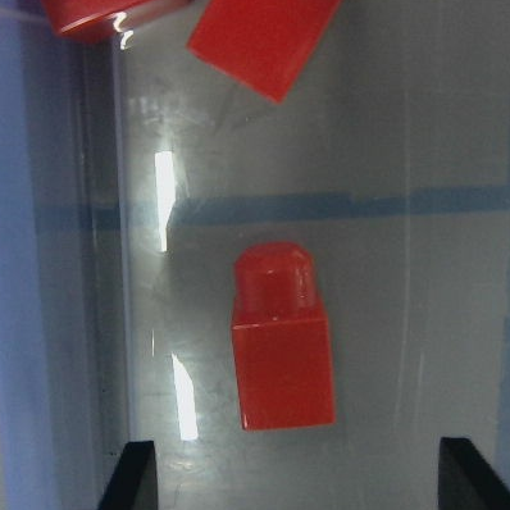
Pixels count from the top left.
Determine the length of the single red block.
around 0.062 m

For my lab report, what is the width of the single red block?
around 0.031 m

